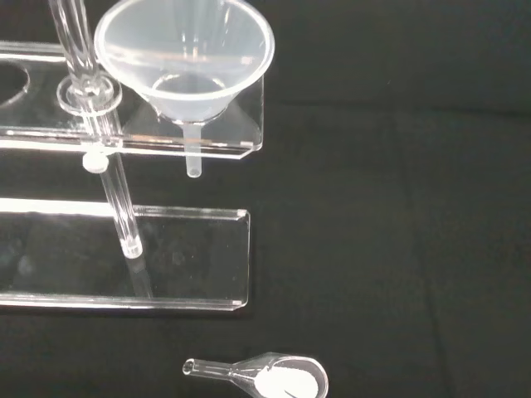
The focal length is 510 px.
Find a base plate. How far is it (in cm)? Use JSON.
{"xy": [63, 260], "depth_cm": 42.5}
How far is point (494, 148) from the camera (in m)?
0.554
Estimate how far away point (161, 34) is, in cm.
27.9
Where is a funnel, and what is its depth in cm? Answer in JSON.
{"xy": [271, 375], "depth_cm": 37.7}
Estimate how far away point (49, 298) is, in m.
0.405
